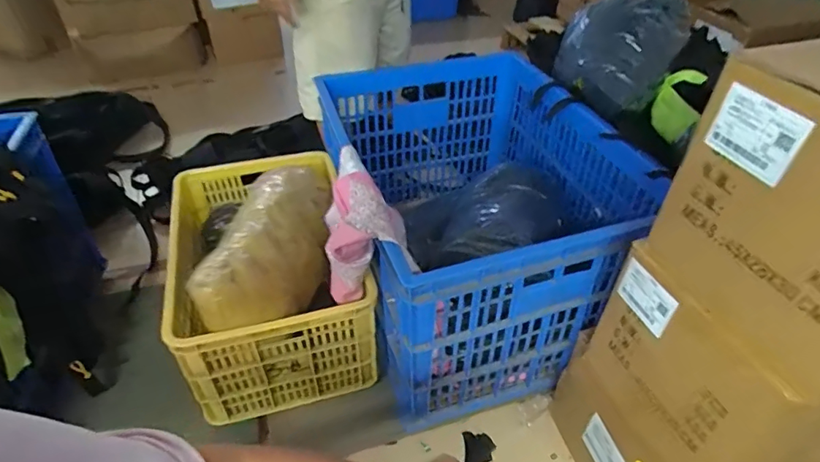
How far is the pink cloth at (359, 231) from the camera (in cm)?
105.1
